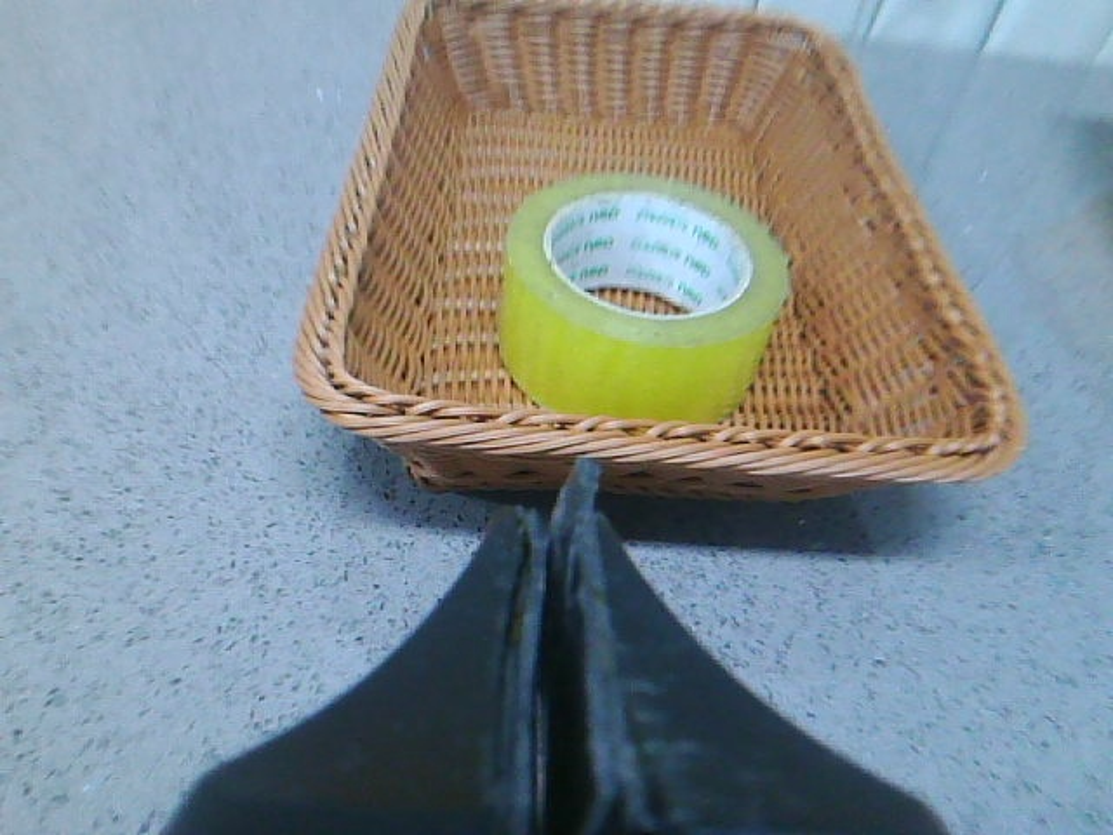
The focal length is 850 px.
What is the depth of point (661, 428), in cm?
26.3
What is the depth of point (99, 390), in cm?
33.9
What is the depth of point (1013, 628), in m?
0.303
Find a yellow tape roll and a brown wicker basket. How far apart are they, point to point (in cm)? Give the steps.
Yellow tape roll: at (670, 239), depth ~ 36.9 cm
Brown wicker basket: at (882, 387), depth ~ 33.7 cm
Offset in the image plane ~ 10.2 cm
Depth offset = 36.9 - 33.7 = 3.2 cm
Distance = sqrt(offset in the image plane**2 + depth offset**2) = sqrt(10.2**2 + 3.2**2) = 10.7 cm
